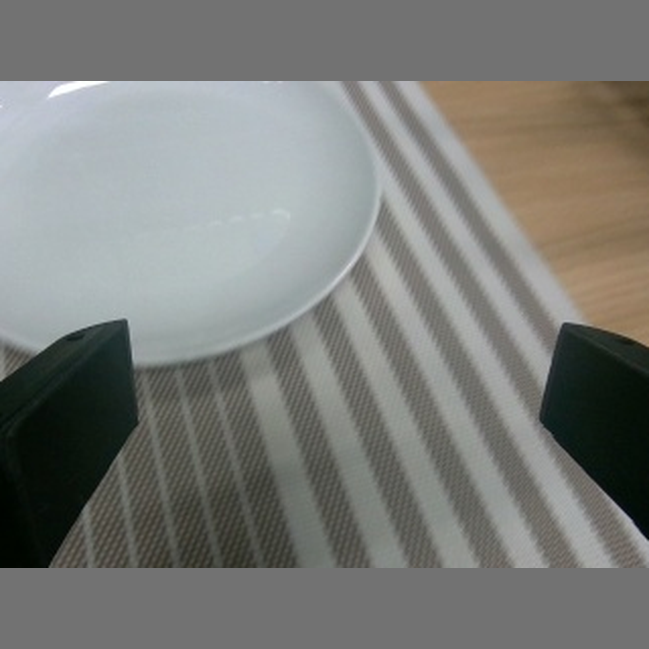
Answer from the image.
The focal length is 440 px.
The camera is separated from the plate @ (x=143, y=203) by 20.2 cm.
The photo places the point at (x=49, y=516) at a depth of 6.1 cm.
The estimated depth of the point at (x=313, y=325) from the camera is 18.5 cm.
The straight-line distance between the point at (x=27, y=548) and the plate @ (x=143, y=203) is 17.5 cm.
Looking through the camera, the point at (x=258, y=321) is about 16.6 cm away.
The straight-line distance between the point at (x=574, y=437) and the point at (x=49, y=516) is 9.0 cm.
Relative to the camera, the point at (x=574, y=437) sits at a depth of 8.5 cm.
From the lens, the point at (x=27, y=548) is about 5.8 cm away.
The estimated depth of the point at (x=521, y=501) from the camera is 16.1 cm.
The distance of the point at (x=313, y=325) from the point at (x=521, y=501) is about 10.1 cm.
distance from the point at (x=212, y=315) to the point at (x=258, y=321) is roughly 2.2 cm
